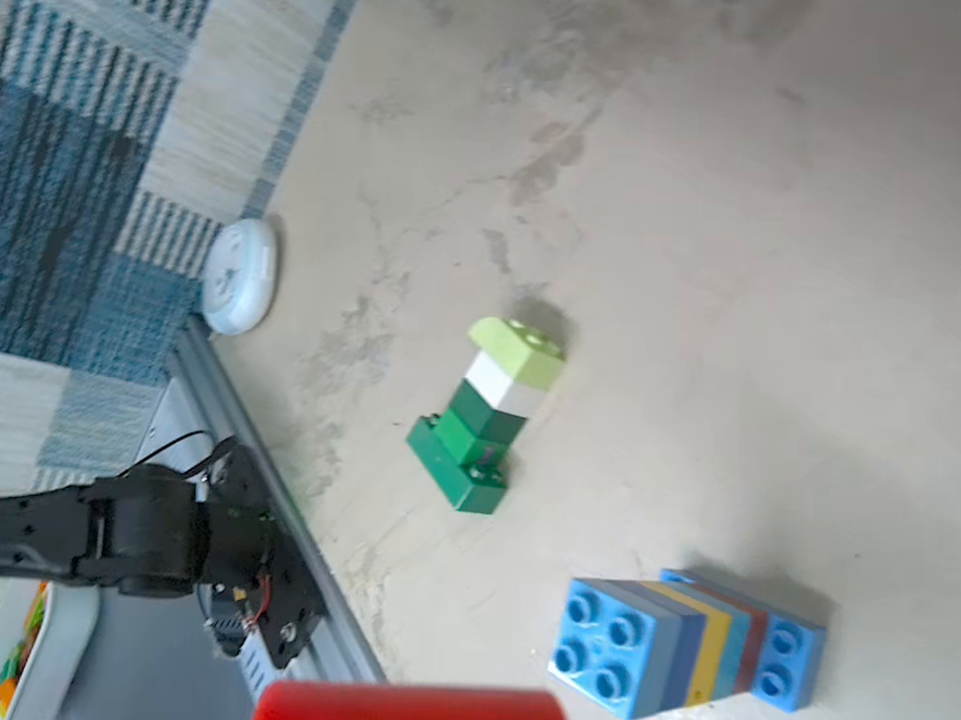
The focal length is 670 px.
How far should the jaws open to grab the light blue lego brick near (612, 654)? 3.6 cm
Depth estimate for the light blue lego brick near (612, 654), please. 21.3 cm
